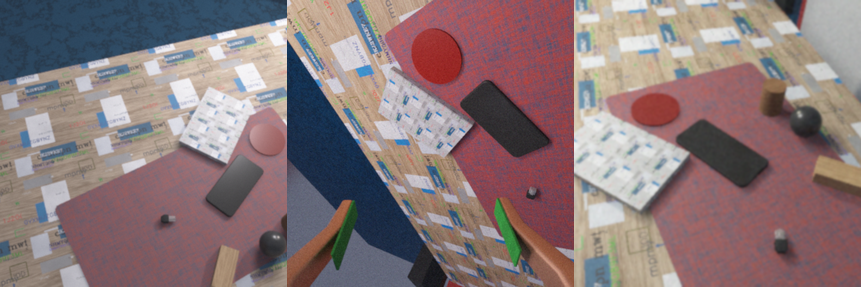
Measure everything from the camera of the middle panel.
1. I need to know which of the surface at <415, 18> and the book near <422, 113> is farther from the camera.
the book near <422, 113>
2. For this image, determine the depth of the coaster near <437, 55>. Measure in inches.
approximately 14.0 in
3. what depth is the phone near <503, 119> at
Measure in inches.
approximately 14.7 in
4. Checking: how far is the plug near <531, 193> from my camera right now (inches)?
approximately 17.9 in
5. Work out whether the surface at <490, 117> or the surface at <555, 227> is the more distant one.
the surface at <555, 227>
6. What depth would a depth sensor at the camera report for the surface at <430, 161> (inches)?
approximately 22.1 in
